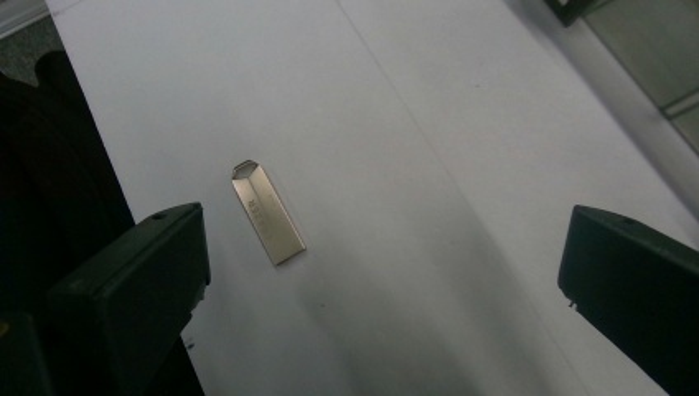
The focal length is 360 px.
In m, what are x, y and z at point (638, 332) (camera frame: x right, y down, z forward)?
(0.058, 0.027, 0.071)

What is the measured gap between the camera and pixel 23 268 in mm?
154

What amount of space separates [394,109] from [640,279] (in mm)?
91

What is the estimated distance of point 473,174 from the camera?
0.422ft

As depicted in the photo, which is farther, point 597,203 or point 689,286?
point 597,203

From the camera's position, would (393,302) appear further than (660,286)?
Yes

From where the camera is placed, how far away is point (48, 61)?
244 millimetres

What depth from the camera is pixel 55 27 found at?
15.1 cm

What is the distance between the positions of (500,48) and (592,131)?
0.046 meters

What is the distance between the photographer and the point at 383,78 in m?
0.138

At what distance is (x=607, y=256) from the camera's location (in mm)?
77

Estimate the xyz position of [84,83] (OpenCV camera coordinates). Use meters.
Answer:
(-0.107, -0.046, 0.144)

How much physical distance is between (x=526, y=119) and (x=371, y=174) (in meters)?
0.061

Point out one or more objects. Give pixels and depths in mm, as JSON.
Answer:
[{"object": "small silver USB stick", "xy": [269, 213], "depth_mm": 130}]

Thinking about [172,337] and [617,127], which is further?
[617,127]

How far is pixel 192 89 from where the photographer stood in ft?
0.464

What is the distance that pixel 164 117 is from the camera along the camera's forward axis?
139mm

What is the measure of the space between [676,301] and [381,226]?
79mm
